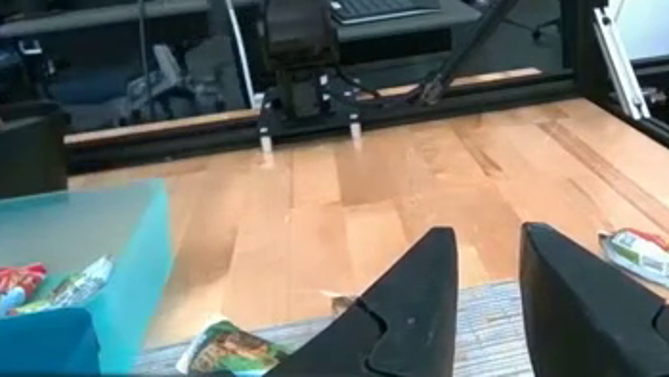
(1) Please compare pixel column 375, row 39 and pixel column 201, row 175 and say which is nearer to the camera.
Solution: pixel column 201, row 175
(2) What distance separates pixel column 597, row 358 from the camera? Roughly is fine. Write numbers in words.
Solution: seven centimetres
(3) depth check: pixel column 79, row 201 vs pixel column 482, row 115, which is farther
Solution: pixel column 482, row 115
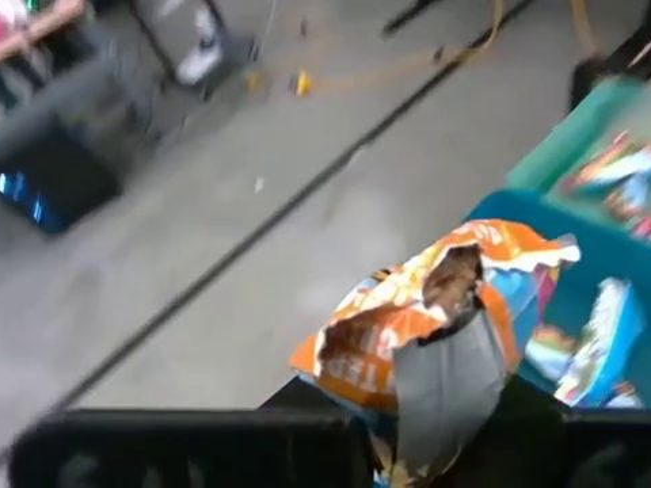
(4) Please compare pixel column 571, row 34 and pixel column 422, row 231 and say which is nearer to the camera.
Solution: pixel column 422, row 231
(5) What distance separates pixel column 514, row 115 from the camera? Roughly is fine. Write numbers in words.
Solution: one hundred ninety-one centimetres
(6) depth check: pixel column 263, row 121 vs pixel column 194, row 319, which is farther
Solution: pixel column 263, row 121
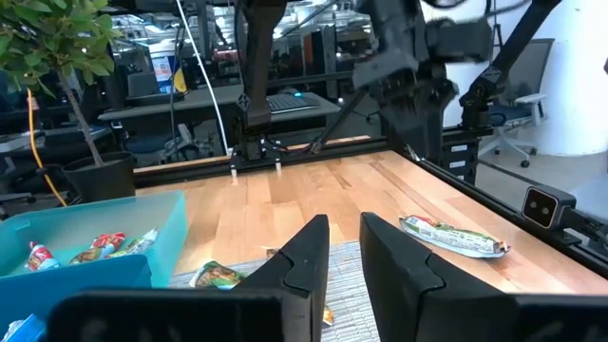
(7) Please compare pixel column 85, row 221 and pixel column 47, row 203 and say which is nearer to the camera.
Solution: pixel column 85, row 221
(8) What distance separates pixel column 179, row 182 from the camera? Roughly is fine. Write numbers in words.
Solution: seventy-three centimetres
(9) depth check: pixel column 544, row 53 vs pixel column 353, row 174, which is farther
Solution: pixel column 544, row 53
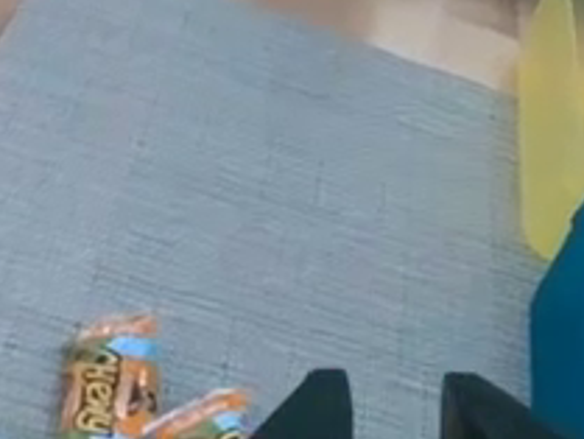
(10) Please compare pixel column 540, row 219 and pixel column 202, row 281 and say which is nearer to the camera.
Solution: pixel column 202, row 281
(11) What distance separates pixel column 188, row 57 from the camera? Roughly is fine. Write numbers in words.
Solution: forty-four centimetres
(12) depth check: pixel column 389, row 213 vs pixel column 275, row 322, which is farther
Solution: pixel column 389, row 213
